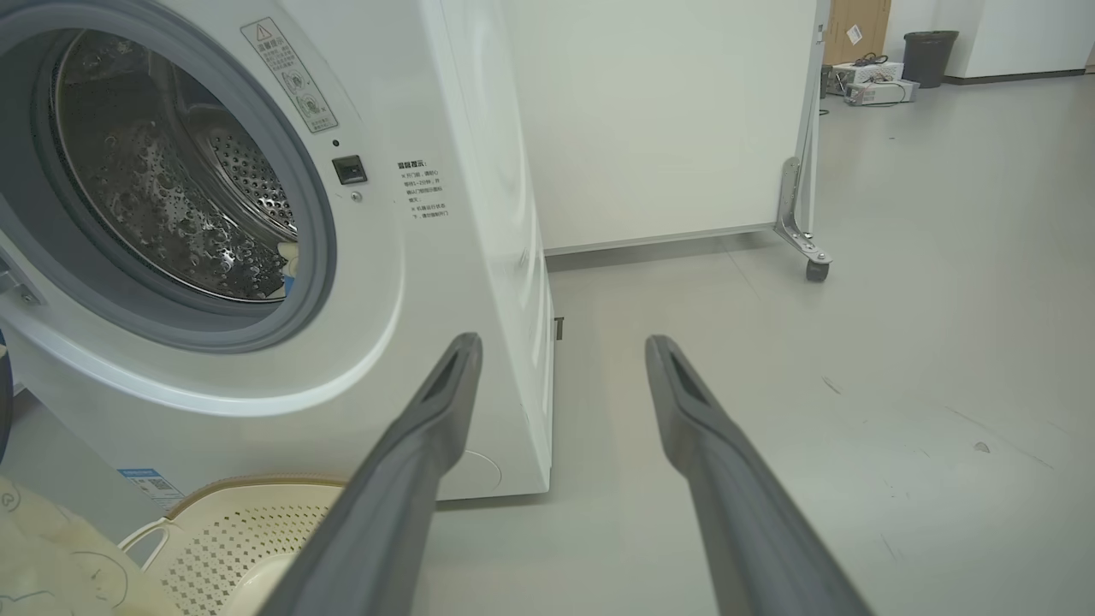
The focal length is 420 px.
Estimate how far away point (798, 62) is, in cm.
86.7
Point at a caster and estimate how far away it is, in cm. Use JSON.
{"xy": [815, 268], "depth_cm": 93.0}
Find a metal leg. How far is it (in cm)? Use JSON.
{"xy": [789, 232], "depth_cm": 101.9}
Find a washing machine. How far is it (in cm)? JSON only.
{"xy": [271, 340], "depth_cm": 43.6}
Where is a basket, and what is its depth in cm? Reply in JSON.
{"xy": [237, 529], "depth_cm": 52.8}
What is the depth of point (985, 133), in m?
1.591
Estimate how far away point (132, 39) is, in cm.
28.3
